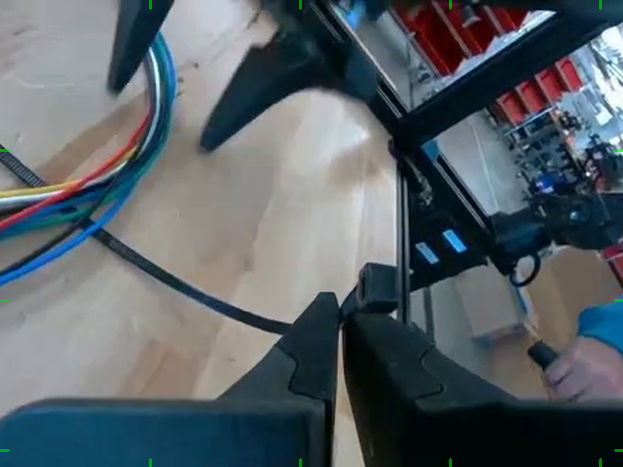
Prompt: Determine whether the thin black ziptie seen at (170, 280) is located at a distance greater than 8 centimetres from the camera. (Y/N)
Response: Y

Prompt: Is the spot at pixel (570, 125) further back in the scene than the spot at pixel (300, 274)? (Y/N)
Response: Y

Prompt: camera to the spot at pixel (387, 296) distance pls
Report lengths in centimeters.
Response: The camera is separated from the spot at pixel (387, 296) by 9.8 centimetres.

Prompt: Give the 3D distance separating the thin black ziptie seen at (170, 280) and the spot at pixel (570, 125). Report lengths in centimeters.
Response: The direct distance between the thin black ziptie seen at (170, 280) and the spot at pixel (570, 125) works out to 496.6 centimetres.

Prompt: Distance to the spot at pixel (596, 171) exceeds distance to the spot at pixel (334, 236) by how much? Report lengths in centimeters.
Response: In this image, the spot at pixel (596, 171) is behind the spot at pixel (334, 236) by roughly 369.0 centimetres.

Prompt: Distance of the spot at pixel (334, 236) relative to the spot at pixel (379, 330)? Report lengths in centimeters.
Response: The Euclidean distance from the spot at pixel (379, 330) to the spot at pixel (334, 236) measures 23.0 centimetres.

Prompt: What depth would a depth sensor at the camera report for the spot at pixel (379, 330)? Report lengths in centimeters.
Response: Along the camera's viewing axis, the spot at pixel (379, 330) is 8.1 centimetres out.

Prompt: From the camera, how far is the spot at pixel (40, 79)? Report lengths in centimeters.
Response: In camera coordinates, the spot at pixel (40, 79) has a depth of 17.8 centimetres.

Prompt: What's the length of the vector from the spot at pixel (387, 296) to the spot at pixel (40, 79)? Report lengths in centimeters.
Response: The segment joining the spot at pixel (387, 296) and the spot at pixel (40, 79) has a length of 17.7 centimetres.

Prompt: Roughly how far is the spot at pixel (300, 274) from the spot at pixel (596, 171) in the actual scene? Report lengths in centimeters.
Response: The distance from the spot at pixel (300, 274) to the spot at pixel (596, 171) is 463.4 centimetres.

